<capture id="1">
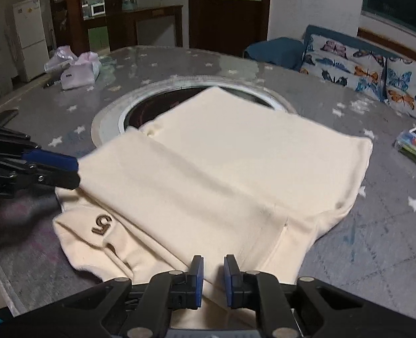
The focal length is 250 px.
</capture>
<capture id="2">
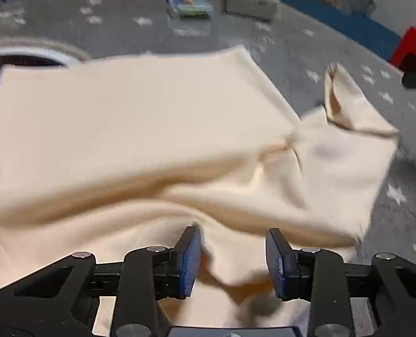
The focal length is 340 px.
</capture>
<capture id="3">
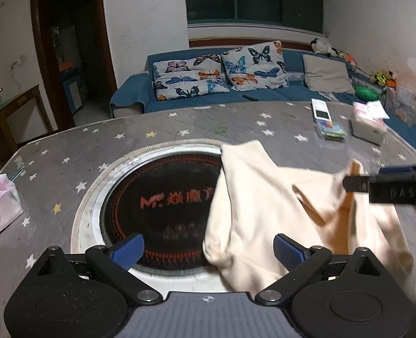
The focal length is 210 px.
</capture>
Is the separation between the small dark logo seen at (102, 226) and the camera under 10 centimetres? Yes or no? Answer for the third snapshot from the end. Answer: no
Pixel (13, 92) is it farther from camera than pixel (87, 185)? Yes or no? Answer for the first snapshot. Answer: yes
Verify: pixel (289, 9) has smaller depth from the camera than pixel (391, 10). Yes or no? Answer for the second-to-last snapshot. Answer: yes
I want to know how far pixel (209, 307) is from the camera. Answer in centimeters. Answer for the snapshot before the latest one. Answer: The camera is separated from pixel (209, 307) by 17.2 centimetres.
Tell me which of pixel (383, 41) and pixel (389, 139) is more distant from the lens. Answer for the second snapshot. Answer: As for pixel (383, 41) and pixel (389, 139), the farther away is pixel (383, 41).
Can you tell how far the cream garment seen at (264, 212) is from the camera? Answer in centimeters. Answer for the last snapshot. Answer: From the look of it, the cream garment seen at (264, 212) is 24.8 centimetres from the camera.
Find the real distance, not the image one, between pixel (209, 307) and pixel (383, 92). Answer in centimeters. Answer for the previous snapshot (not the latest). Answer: The estimated distance from pixel (383, 92) to pixel (209, 307) is 41.0 centimetres.
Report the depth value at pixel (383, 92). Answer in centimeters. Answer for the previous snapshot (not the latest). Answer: The z-distance from the camera to pixel (383, 92) is 43.7 centimetres.
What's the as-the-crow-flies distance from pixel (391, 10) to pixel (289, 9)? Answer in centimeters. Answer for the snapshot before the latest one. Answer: Measured point to point, pixel (391, 10) and pixel (289, 9) are 174.7 centimetres apart.
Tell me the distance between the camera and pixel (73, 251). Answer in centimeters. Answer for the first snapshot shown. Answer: From the look of it, pixel (73, 251) is 16.7 centimetres from the camera.
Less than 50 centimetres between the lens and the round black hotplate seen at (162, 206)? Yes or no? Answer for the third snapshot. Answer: yes
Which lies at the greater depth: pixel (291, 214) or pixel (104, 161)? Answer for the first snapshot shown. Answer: Of the two, pixel (291, 214) and pixel (104, 161), the farther is pixel (104, 161).
